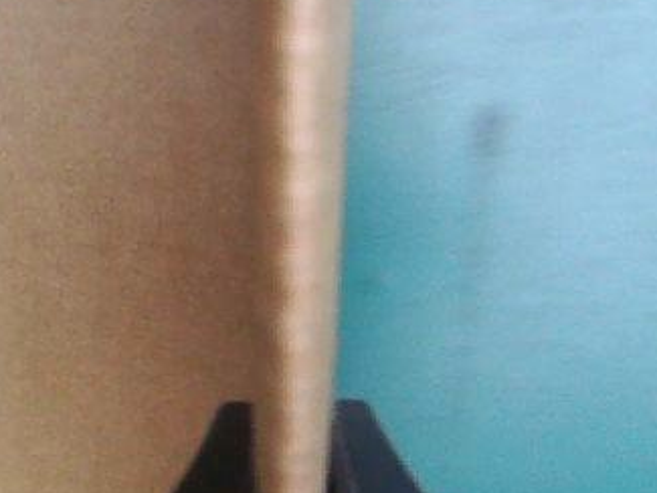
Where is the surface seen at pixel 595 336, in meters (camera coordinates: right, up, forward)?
(0.056, -0.019, 0.213)

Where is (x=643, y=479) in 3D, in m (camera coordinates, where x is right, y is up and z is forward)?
(0.067, -0.050, 0.221)

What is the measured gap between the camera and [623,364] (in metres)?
0.21

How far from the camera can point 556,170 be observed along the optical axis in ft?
0.67

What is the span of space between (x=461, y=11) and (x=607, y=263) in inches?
2.37

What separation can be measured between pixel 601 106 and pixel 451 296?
49 millimetres

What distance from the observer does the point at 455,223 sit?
0.678 feet

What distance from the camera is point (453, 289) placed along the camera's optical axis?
0.687ft

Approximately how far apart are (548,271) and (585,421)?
3.4 cm

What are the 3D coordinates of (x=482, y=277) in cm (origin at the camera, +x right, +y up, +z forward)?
(3.2, -0.6, 20.9)

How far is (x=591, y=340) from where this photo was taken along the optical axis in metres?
0.21

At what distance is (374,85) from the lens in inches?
7.78

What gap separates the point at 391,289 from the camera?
0.21 metres

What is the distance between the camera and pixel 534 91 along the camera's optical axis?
0.20m

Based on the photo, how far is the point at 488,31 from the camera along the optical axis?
197 millimetres

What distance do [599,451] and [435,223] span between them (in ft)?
0.20

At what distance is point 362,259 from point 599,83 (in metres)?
0.06

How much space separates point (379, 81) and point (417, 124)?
1.2cm
